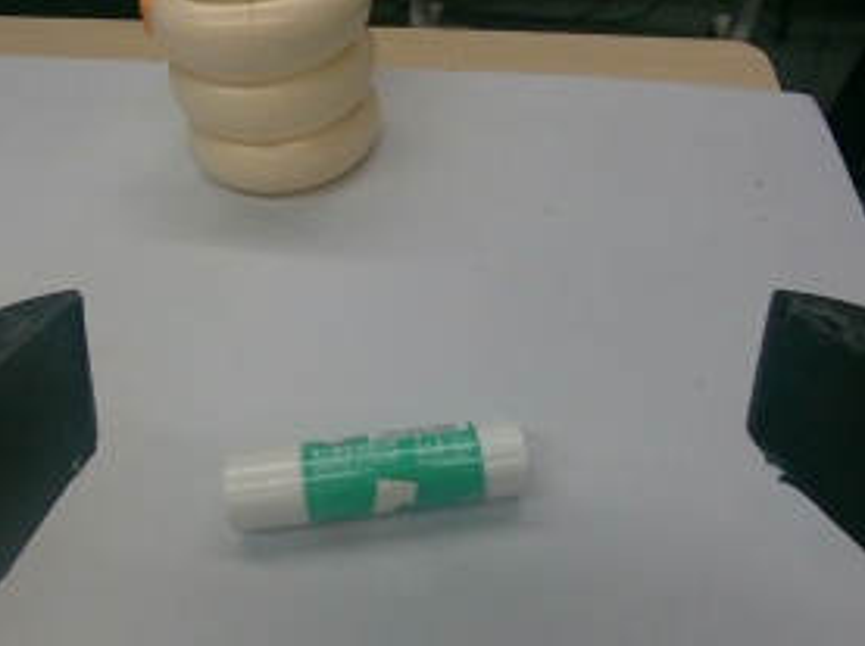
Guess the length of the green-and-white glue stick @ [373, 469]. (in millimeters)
96 mm.
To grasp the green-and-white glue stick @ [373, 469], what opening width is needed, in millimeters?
25 mm.
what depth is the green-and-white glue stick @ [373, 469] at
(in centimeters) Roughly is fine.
21 cm.
